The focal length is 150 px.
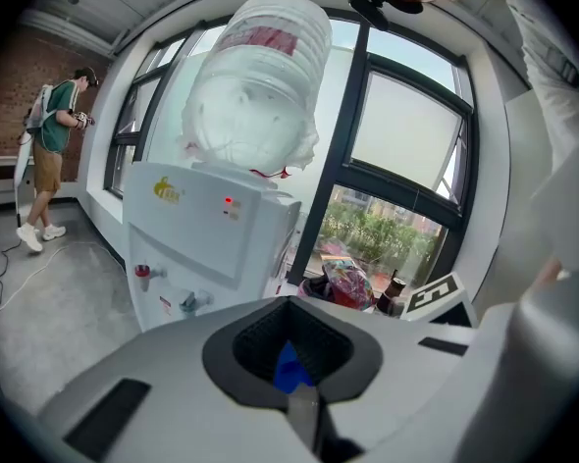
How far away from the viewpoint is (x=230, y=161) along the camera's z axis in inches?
9.03

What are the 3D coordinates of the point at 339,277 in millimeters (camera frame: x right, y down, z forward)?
(200, 186, 573)

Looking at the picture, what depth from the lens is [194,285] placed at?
0.202 meters

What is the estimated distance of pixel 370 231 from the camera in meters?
0.861

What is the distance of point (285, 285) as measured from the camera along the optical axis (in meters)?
0.811

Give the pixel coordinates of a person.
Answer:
(47,156)

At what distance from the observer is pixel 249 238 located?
0.486 feet

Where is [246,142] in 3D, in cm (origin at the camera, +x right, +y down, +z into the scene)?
(-6.7, -14.0, 20.7)

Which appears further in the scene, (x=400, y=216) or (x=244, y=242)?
(x=400, y=216)

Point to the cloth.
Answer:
[289, 369]

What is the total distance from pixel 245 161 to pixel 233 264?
0.581 ft

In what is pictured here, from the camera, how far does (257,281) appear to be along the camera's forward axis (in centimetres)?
16.0

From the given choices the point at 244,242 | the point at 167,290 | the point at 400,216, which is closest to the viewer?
the point at 244,242

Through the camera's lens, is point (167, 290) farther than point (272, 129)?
Yes

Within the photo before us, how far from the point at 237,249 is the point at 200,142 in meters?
0.205

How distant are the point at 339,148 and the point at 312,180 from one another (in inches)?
8.96

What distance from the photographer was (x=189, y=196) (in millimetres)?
147

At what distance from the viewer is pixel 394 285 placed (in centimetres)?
61.8

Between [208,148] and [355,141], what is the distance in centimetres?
75.7
